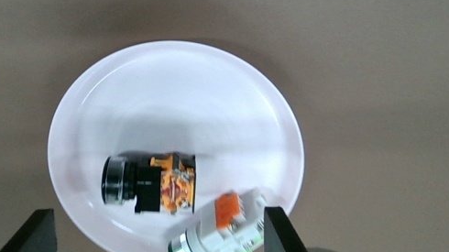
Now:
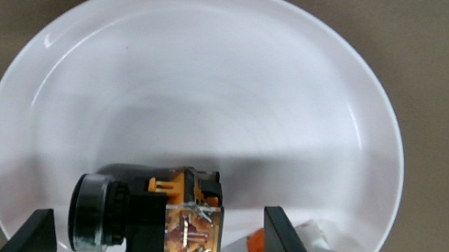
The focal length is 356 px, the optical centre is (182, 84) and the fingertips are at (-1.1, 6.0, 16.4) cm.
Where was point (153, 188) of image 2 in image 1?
[153, 163]
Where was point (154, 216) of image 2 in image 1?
[154, 181]
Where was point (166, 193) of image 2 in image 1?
[161, 167]
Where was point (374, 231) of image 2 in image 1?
[291, 191]
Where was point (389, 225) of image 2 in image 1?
[299, 186]
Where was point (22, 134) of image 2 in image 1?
[71, 130]
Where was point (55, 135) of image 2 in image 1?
[91, 131]
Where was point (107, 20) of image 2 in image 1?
[127, 61]
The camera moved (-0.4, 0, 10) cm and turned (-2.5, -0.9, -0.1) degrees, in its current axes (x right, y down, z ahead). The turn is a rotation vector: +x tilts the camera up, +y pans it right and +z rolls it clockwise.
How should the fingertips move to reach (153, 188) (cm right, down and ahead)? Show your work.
Match in image 1: (153, 163)
Lens distortion: small
With the camera's turn undone = (153, 163) rotated by (2.5, 0.9, 0.1) degrees = (159, 147)
Parallax in y = 147 - 188 = -41 px
Pixels from centre = 147 - 84 = 63 px
Depth = (focal length * move down - pixels from centre * move ahead) / parallax = (356 * 0 - 63 * 10) / (-41) = (0 - 630) / (-41) = -630 / (-41) = 15.4 cm
Right of the camera = (x - centre x) * depth / focal length = (153 - 182) * 15.4 / 356 = -1.3 cm
Down from the camera = (y - centre y) * depth / focal length = (188 - 84) * 15.4 / 356 = 4.5 cm
Offset = (right, down, depth) - fingertips = (-1.3, 4.5, 15.4) - (-1.1, 6.0, 16.4) = (-0.2, -1.5, -1.0) cm
Between the fingers? maybe
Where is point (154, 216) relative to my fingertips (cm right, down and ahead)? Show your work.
Match in image 1: (154, 181)
Lens distortion: small
With the camera's turn undone = (154, 181) rotated by (2.5, 0.9, 0.1) degrees = (160, 164)
Parallax in y = 164 - 216 = -52 px
Pixels from centre = 164 - 84 = 80 px
Depth = (focal length * move down - pixels from centre * move ahead) / parallax = (356 * 0 - 80 * 10) / (-52) = (0 - 800) / (-52) = -800 / (-52) = 15.4 cm
Right of the camera = (x - centre x) * depth / focal length = (154 - 182) * 15.4 / 356 = -1.2 cm
Down from the camera = (y - centre y) * depth / focal length = (216 - 84) * 15.4 / 356 = 5.7 cm
Offset = (right, down, depth) - fingertips = (-1.2, 5.7, 15.4) - (-1.1, 6.0, 16.4) = (-0.1, -0.3, -1.0) cm
Between the fingers? yes
